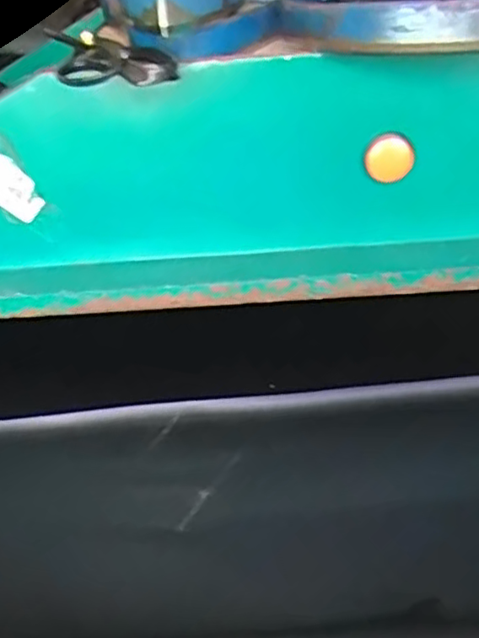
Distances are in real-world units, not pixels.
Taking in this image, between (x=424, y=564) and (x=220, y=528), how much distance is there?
5.77 inches

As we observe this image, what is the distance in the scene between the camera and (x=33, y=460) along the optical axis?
1.864 feet

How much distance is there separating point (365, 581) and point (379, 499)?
72 mm

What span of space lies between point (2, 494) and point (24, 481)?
0.83 inches

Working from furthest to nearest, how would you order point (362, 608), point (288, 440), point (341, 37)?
point (288, 440), point (341, 37), point (362, 608)

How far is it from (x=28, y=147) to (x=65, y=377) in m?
0.217

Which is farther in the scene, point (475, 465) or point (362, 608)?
point (475, 465)

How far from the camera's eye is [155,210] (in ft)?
2.470

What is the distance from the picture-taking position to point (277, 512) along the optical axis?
18.74 inches

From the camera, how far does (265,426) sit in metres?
0.552

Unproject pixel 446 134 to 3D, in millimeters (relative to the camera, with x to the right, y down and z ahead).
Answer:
(300, -268, 904)

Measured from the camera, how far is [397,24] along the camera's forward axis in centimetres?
44.9

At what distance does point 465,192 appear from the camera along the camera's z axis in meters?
1.013

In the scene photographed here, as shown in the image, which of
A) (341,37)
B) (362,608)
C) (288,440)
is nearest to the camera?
(362,608)

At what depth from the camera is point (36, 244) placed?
592 mm

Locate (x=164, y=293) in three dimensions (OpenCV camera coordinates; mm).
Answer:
(-67, -23, 569)

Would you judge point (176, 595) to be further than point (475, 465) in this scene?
No

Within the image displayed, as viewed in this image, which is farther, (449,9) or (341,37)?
(341,37)

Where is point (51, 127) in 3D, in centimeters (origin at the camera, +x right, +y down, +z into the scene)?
(-15.9, -16.2, 53.8)

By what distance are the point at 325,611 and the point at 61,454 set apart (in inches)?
10.93

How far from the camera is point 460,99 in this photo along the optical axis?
0.840 meters

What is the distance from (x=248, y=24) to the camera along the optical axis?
21.28 inches

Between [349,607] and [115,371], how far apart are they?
1.010 ft
